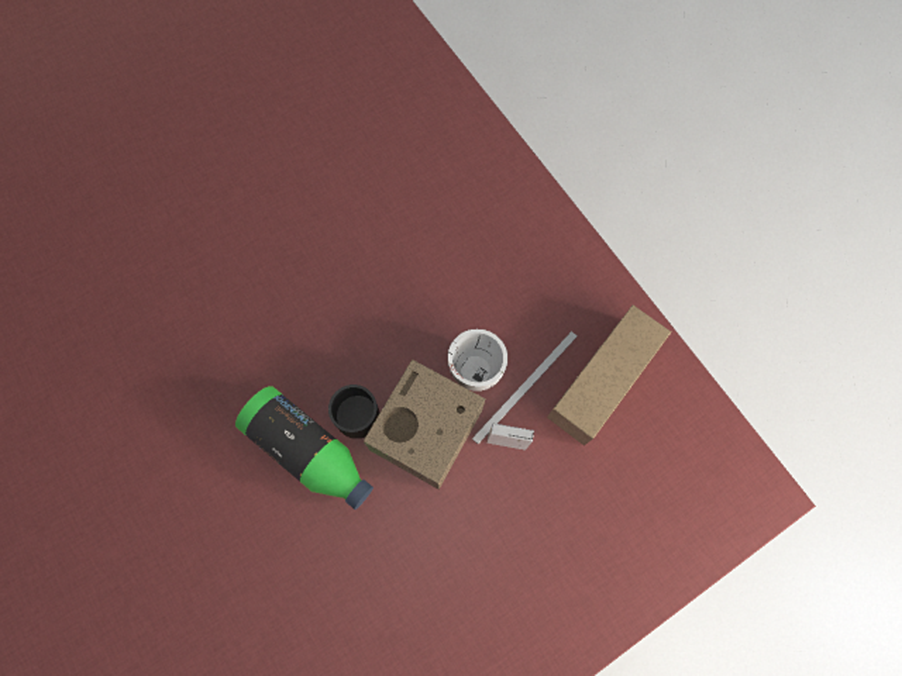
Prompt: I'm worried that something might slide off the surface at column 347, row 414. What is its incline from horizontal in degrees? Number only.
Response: 0

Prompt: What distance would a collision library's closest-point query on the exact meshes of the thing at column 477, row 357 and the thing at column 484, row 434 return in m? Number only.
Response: 0.03

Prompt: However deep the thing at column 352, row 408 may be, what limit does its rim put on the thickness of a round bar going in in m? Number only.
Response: 0.05

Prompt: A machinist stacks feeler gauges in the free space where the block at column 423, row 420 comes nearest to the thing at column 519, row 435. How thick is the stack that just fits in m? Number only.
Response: 0.02

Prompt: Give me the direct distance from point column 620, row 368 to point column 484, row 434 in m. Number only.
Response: 0.17

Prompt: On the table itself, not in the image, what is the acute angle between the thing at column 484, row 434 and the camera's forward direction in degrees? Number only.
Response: 40

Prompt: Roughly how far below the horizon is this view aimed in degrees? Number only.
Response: 72

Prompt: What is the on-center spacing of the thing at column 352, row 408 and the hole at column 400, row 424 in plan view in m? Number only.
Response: 0.06

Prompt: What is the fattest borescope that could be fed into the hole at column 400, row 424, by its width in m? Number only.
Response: 0.04

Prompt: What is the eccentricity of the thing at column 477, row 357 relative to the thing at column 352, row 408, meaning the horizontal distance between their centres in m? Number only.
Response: 0.14

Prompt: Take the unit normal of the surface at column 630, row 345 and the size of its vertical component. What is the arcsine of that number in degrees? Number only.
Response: 90

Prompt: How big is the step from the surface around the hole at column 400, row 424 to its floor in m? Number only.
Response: 0.03

